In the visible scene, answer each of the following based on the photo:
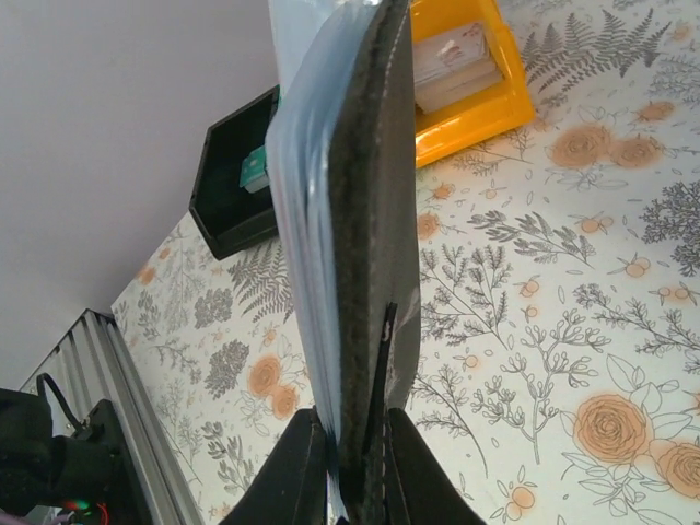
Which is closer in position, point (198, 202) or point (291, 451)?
point (291, 451)

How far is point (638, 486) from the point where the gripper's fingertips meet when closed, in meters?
0.23

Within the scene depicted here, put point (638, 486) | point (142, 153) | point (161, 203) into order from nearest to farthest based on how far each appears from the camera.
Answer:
point (638, 486) → point (142, 153) → point (161, 203)

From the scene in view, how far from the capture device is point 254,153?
2.031 ft

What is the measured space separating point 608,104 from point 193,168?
56.7 cm

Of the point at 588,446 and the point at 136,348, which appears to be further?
the point at 136,348

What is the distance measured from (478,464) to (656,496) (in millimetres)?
97

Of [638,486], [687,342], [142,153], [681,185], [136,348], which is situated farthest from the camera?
[142,153]

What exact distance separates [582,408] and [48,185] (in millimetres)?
668

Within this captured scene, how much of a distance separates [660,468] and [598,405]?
4.3cm

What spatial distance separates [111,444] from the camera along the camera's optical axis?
0.50 metres

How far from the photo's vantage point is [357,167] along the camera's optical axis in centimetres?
5.9

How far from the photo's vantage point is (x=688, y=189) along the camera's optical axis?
313 mm

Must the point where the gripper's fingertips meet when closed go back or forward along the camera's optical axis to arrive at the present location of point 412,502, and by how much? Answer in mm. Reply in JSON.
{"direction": "back", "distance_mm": 37}

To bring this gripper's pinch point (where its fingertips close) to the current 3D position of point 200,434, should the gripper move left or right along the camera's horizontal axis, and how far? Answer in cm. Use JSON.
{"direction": "left", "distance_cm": 14.7}

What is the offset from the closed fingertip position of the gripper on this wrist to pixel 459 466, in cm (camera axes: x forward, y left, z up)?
(21.1, -7.1, -9.9)

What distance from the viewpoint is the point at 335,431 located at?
7.7 cm

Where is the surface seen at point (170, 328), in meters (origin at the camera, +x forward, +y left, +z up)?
(0.573, 0.221, -0.081)

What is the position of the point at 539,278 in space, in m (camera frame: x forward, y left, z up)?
(0.341, -0.138, -0.012)

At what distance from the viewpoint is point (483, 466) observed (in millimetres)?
298

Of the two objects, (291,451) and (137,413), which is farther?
(137,413)

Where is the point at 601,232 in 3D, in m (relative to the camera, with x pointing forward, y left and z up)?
(0.333, -0.178, 0.021)

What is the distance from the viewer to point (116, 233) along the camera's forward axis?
697 millimetres

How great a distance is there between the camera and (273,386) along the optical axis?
1.414ft

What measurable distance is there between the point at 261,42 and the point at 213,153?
0.23 meters

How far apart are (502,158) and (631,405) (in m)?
0.23

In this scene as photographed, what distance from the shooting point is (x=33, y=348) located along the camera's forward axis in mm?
695
